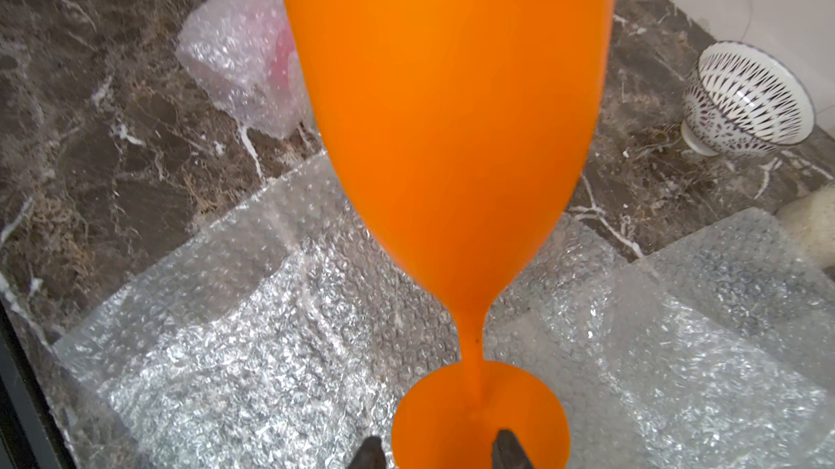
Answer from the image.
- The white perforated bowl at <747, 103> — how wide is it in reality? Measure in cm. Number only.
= 11.9
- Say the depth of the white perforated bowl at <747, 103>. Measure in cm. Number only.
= 35.4
